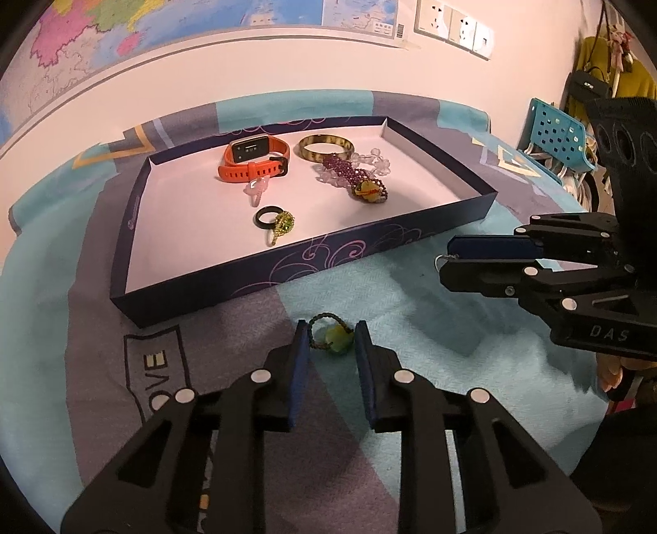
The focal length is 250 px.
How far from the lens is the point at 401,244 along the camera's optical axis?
0.173 m

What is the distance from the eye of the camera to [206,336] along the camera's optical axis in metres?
0.121

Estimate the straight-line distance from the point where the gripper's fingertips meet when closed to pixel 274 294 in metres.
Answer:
0.039

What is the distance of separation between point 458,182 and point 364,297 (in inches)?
6.79

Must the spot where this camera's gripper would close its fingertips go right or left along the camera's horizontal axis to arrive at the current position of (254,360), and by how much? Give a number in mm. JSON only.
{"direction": "left", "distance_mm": 38}

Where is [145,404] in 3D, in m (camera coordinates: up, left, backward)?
(-0.072, 0.095, -0.089)

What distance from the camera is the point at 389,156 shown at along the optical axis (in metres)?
0.268

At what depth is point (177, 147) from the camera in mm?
207

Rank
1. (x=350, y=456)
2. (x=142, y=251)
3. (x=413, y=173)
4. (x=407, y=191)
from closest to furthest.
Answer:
1. (x=350, y=456)
2. (x=142, y=251)
3. (x=407, y=191)
4. (x=413, y=173)

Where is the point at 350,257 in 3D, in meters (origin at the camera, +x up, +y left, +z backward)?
(0.005, -0.013, -0.157)

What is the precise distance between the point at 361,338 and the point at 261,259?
6.2 centimetres

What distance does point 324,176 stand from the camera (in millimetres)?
215

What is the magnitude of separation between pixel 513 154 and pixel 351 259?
467 millimetres

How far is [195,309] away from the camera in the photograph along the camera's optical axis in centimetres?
12.8

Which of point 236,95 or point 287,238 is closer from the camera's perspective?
point 287,238

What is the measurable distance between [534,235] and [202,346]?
0.201 m

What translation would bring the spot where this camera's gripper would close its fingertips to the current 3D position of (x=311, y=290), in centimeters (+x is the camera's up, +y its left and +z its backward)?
(2.0, 1.1, -1.6)

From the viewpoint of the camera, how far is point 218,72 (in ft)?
0.811

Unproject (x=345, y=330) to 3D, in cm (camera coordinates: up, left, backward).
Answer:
(-3.3, -0.8, -12.5)

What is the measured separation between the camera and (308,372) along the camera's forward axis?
11.6 centimetres

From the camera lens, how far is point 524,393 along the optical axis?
0.105 m

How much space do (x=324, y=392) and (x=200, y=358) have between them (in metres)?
0.066

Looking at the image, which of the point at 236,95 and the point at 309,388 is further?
the point at 236,95

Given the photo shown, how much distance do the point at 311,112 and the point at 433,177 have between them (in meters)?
0.215

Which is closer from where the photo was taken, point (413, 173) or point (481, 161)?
point (413, 173)

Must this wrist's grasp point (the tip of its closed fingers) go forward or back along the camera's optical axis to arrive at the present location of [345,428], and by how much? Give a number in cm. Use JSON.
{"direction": "back", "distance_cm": 3.2}

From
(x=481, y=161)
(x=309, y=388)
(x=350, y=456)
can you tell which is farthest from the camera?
(x=481, y=161)
